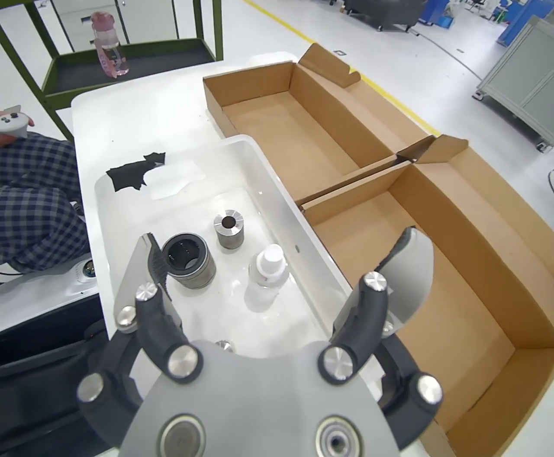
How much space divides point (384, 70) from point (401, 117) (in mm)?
2112

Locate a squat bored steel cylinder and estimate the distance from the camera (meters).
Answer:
(229, 230), 0.262 meters

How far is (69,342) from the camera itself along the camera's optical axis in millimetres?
506

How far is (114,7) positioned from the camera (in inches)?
45.94

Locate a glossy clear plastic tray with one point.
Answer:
[281, 190]

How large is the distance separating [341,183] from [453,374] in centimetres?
29.1

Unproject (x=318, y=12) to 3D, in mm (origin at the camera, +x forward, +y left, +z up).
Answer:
(2642, -658, 2831)

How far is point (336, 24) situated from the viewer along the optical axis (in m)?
2.48

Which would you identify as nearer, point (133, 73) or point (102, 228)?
point (102, 228)

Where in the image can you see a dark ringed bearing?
(190, 259)

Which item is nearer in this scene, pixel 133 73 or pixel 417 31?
pixel 133 73

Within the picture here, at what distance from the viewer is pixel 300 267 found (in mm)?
273

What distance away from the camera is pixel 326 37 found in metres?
2.22

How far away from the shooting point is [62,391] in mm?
404

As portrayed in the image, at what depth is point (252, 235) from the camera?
314 mm

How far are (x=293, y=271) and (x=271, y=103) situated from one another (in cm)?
38.3

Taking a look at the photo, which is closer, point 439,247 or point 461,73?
point 439,247

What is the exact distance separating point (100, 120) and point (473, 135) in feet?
8.24

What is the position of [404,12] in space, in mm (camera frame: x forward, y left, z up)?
(2465, -1788, 2755)

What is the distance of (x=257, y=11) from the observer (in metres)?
2.39
